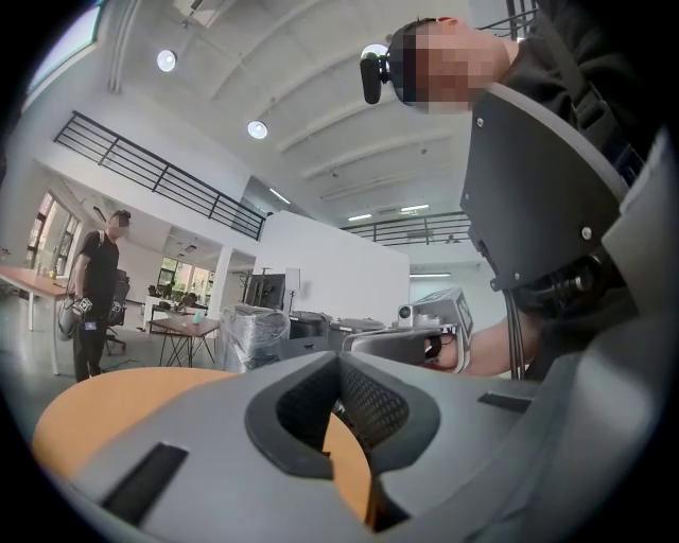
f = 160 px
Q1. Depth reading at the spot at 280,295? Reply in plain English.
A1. Along the camera's viewing axis, the spot at 280,295 is 3.82 meters out.

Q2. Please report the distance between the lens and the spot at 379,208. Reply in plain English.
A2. Along the camera's viewing axis, the spot at 379,208 is 9.21 meters out.

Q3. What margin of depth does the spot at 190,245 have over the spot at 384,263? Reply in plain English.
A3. The difference in camera distance, the spot at 190,245 minus the spot at 384,263, is 1.51 meters.

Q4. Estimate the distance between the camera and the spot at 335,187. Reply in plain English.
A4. The image puts the spot at 335,187 at a depth of 8.10 meters.

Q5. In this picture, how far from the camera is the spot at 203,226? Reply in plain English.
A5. The depth at the spot at 203,226 is 4.08 meters.

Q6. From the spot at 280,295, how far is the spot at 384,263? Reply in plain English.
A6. From the spot at 280,295 to the spot at 384,263 it is 2.60 meters.

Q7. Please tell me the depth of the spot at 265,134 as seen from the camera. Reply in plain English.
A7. The spot at 265,134 appears at a camera distance of 4.08 meters.

